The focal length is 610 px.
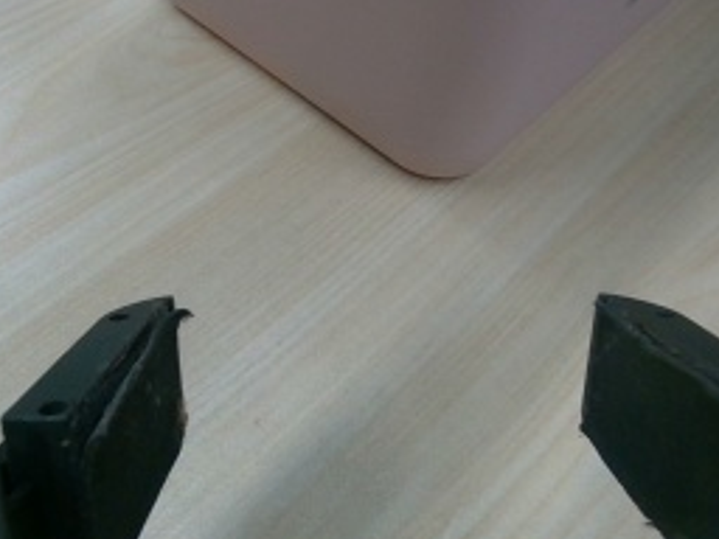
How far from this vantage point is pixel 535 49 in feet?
0.52

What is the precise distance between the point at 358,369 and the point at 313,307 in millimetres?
21

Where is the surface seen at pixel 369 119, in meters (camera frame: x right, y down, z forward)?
(0.003, -0.045, 0.185)

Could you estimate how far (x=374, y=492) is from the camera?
13.9 cm

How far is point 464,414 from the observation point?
151 millimetres

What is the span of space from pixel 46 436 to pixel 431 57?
0.13 m

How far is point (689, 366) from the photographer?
76 millimetres

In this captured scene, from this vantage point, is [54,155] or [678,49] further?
[678,49]

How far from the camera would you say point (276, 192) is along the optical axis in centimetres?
18.4

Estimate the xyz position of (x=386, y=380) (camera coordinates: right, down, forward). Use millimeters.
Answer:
(7, 28, 154)

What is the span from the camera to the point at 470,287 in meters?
0.17

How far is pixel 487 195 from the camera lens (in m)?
0.19

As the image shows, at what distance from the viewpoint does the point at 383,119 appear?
0.18 metres

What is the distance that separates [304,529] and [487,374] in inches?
2.34

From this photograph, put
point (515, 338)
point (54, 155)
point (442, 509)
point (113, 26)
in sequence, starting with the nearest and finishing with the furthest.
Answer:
point (442, 509), point (515, 338), point (54, 155), point (113, 26)

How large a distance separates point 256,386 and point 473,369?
55 millimetres

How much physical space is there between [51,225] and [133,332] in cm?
10.8

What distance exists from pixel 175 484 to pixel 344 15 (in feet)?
0.42

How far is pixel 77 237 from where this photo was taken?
17.0 centimetres

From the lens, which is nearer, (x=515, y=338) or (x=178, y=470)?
(x=178, y=470)

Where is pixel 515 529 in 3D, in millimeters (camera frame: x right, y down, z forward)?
(35, 59, 137)

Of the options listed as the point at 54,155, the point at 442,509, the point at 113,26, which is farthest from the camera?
the point at 113,26

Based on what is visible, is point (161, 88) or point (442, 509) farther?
point (161, 88)
